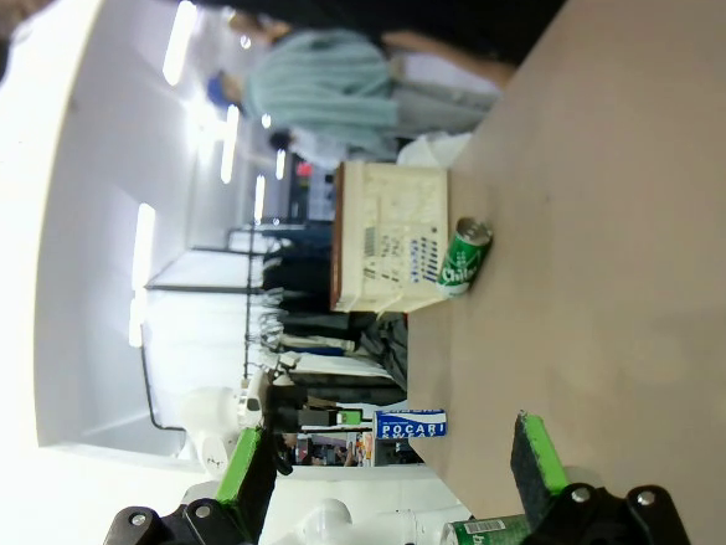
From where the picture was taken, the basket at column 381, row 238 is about 3 feet away.
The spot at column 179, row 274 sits 8 feet from the camera.
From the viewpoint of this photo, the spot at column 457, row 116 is 6 feet away.
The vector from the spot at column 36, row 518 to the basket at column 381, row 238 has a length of 7 feet.
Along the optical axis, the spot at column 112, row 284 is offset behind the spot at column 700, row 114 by 8 feet.
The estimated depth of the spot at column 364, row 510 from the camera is 6 feet.
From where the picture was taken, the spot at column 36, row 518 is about 5 feet away.
